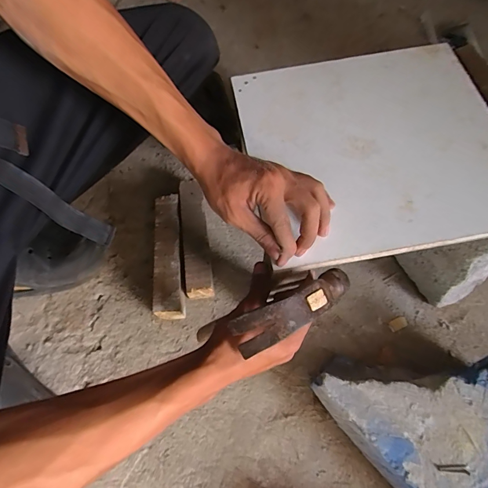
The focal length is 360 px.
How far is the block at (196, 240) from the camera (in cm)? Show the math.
Opposite edges: (191, 180), (200, 299)
Physical span ≈ 19.3 cm
Span in the image = √((200 − 191)² + (299 − 180)²) = 119 px
Depth = focal length × physical span ÷ span in the image = 360 × 19.3 ÷ 119 = 58.4 cm
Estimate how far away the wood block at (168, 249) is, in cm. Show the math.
Opposite edges: (170, 194), (169, 320)
Physical span ≈ 20.1 cm
Span in the image = √((170 − 169)² + (320 − 194)²) = 126 px
Depth = focal length × physical span ÷ span in the image = 360 × 20.1 ÷ 126 = 57.4 cm
